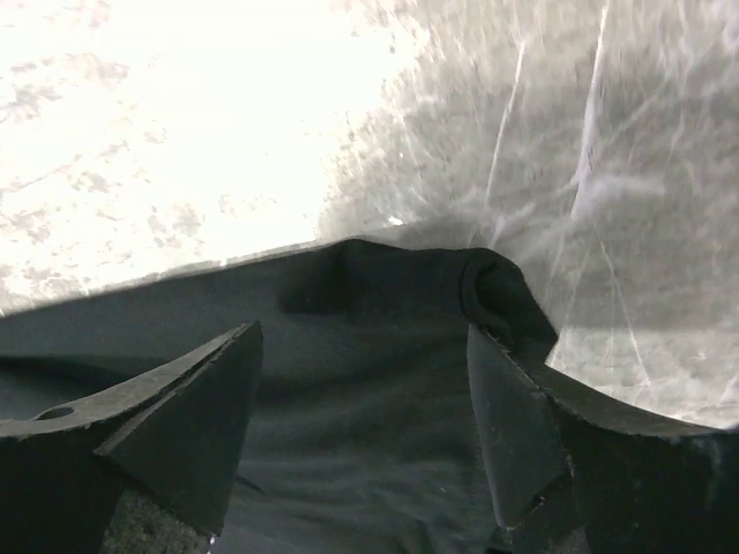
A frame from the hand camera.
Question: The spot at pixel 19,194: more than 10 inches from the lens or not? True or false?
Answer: False.

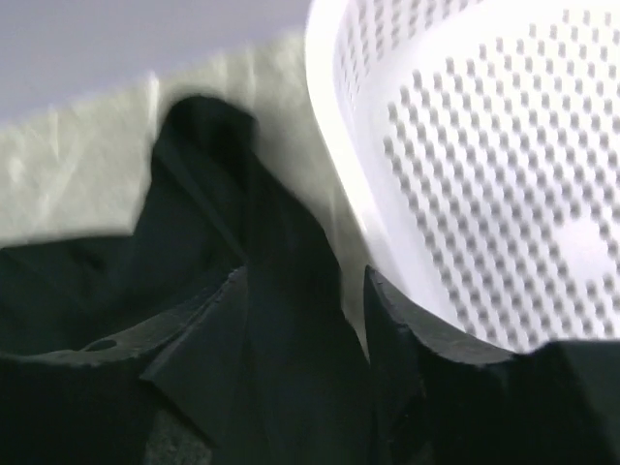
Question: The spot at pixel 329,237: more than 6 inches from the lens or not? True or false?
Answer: True.

